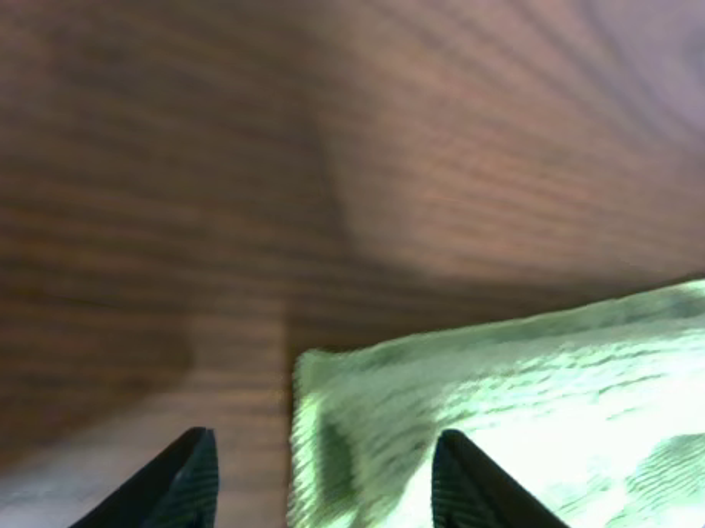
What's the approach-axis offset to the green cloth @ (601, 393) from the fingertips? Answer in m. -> 0.064 m.
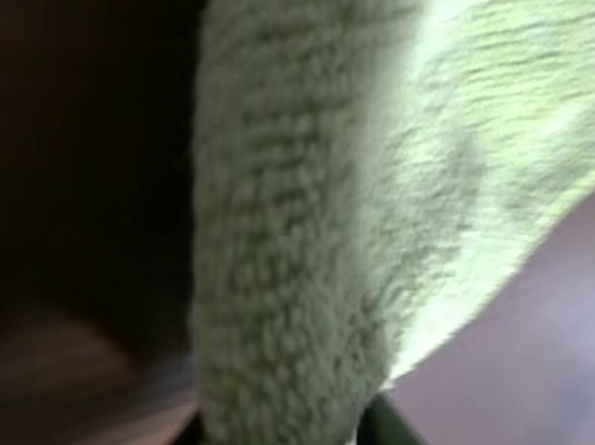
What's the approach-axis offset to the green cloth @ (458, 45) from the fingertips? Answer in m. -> 0.055 m.
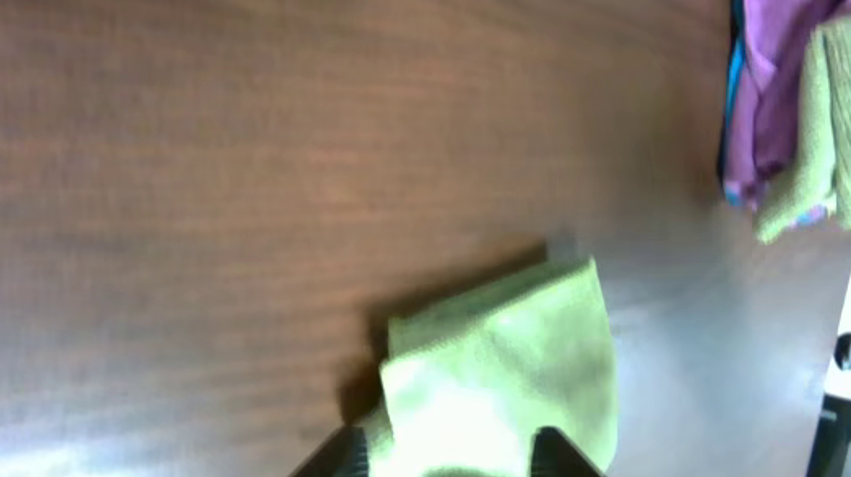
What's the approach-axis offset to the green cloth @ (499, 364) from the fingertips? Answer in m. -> 0.133 m.
